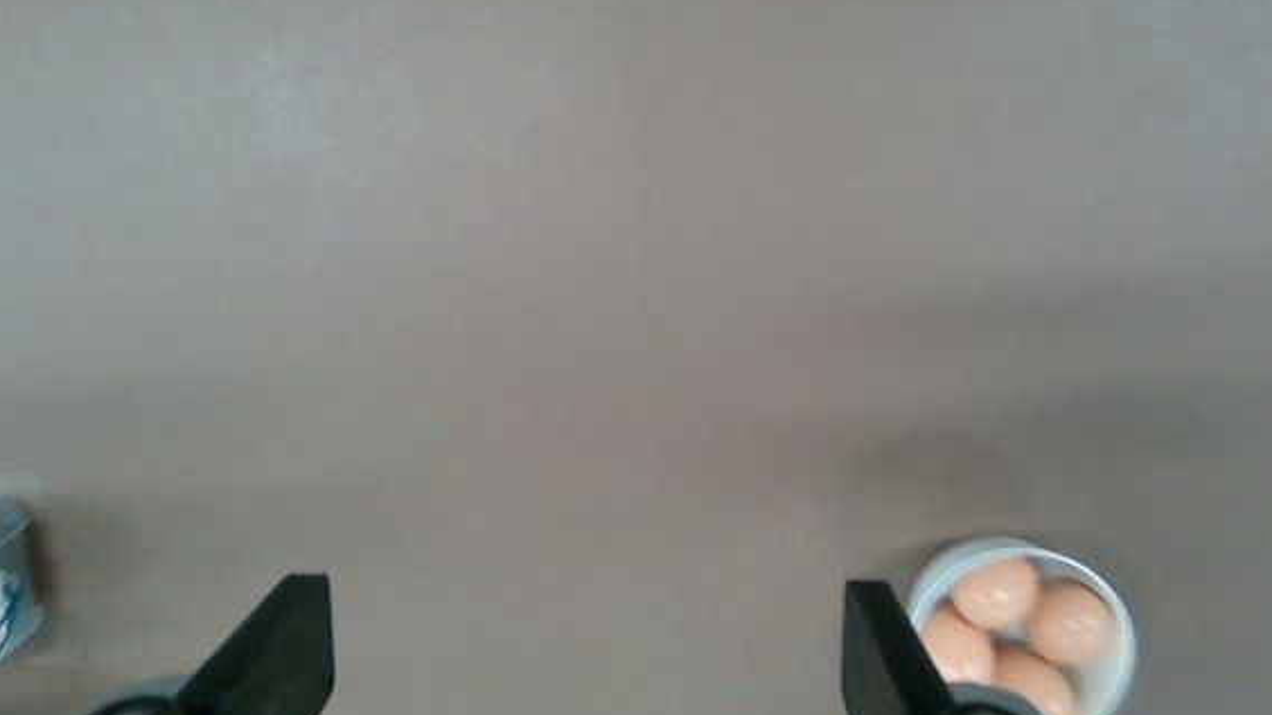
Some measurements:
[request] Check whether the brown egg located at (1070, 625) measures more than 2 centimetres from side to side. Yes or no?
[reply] yes
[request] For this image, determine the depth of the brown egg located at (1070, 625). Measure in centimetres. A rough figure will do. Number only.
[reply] 47
